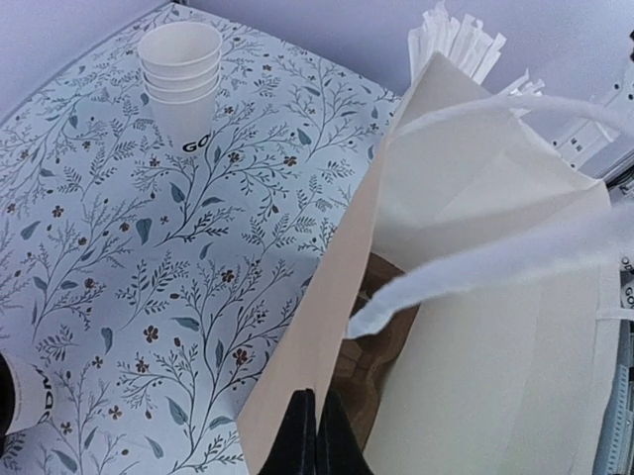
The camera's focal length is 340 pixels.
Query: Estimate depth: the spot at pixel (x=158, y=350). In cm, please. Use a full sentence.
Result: In this image, the depth of the spot at pixel (x=158, y=350) is roughly 30.5 centimeters.
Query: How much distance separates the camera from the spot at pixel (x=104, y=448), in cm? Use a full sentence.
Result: The range from the camera to the spot at pixel (x=104, y=448) is 24.3 centimeters.
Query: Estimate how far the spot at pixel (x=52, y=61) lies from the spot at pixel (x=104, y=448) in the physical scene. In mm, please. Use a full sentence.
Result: A string stretched from the spot at pixel (x=104, y=448) to the spot at pixel (x=52, y=61) would measure 599 millimeters.
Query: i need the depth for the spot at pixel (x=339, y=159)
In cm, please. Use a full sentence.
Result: The distance from the camera to the spot at pixel (x=339, y=159) is 46.8 centimeters.
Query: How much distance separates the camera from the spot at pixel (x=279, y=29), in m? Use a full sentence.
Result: The spot at pixel (x=279, y=29) lies at roughly 0.611 meters from the camera.
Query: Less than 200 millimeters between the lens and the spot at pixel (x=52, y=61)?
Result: No
